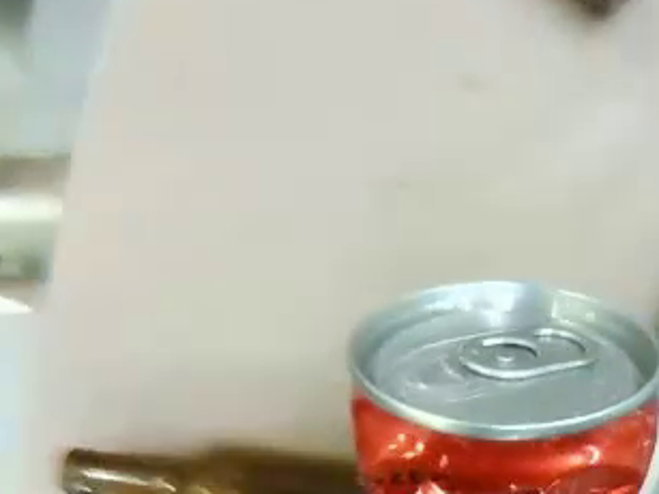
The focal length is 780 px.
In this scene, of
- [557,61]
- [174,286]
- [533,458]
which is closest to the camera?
[533,458]

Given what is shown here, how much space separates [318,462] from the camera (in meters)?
0.377

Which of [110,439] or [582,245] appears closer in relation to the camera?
[582,245]

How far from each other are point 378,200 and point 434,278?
0.149 ft

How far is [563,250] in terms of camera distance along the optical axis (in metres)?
0.355

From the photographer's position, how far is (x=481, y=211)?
36.2cm

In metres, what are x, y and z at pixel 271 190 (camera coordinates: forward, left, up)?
(0.381, 0.029, 0.028)

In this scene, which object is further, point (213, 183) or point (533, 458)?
point (213, 183)

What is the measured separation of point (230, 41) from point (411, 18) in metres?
0.089

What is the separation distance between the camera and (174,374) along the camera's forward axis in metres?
0.400

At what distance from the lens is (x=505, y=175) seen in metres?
0.358

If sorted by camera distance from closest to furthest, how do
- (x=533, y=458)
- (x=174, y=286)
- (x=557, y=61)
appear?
1. (x=533, y=458)
2. (x=557, y=61)
3. (x=174, y=286)

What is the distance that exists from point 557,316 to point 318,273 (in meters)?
0.249

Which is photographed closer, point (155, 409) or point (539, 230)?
point (539, 230)

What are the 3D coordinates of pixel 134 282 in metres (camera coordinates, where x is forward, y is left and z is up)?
(0.400, 0.103, -0.016)

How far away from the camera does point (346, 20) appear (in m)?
0.366

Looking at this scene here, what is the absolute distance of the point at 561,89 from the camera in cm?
34.9

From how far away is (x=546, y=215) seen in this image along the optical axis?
35.6cm

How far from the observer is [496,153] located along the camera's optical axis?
0.358m

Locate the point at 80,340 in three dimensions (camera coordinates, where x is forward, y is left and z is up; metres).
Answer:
(0.410, 0.137, -0.047)

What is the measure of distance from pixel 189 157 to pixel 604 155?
0.661 feet

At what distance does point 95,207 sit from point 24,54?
1106 millimetres

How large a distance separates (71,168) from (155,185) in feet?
0.170
